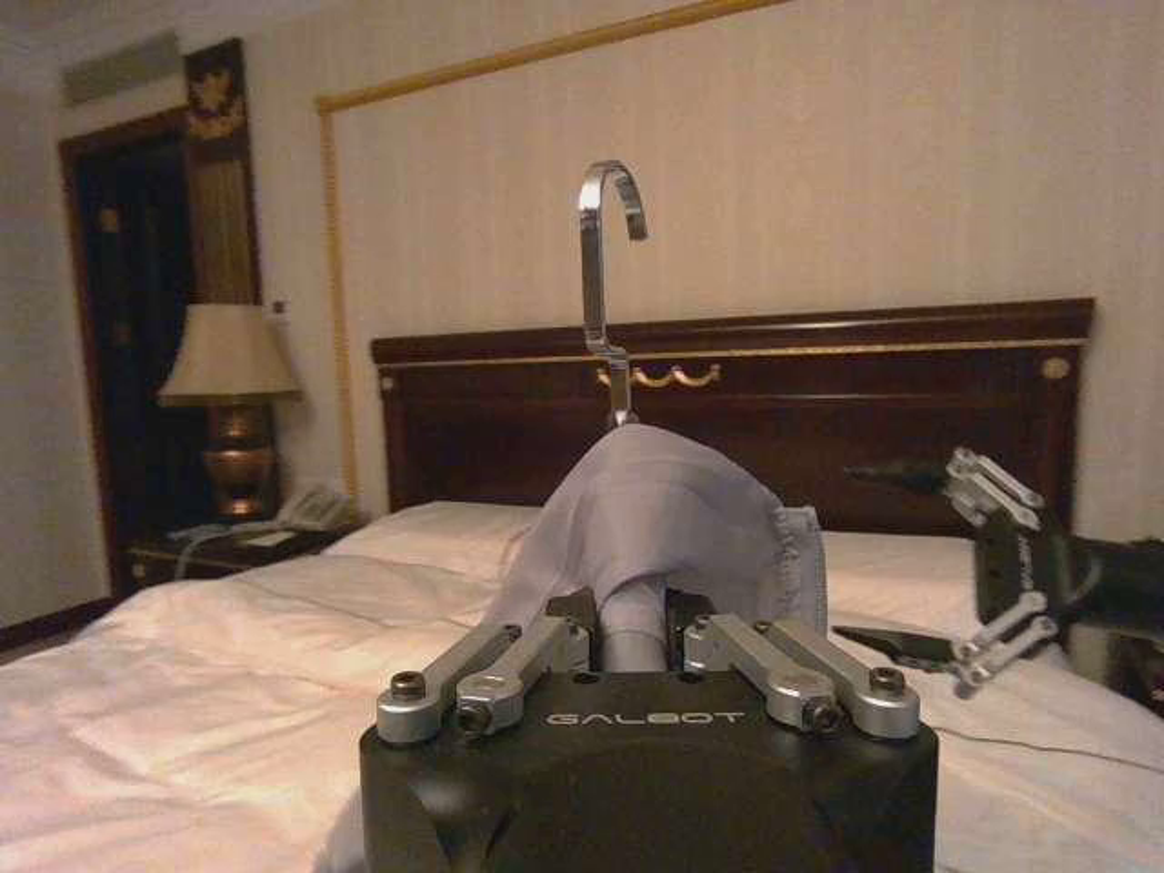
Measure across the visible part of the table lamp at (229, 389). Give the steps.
Actual size ≈ 58.9 cm
Edges: (209, 475), (250, 305)
Size in pixels = sqrt((250 - 209)^2 + (475 - 305)^2) = 175 px
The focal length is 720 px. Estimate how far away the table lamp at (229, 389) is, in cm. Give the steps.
Depth = focal length * actual size / size in pixels = 720 * 58.9 / 175 = 242.3 cm
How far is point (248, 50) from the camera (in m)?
2.542
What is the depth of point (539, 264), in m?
2.121
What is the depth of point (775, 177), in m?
1.806
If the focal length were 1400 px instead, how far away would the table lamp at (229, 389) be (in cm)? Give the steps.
Depth = focal length * actual size / size in pixels = 1400 * 58.9 / 175 = 471.2 cm
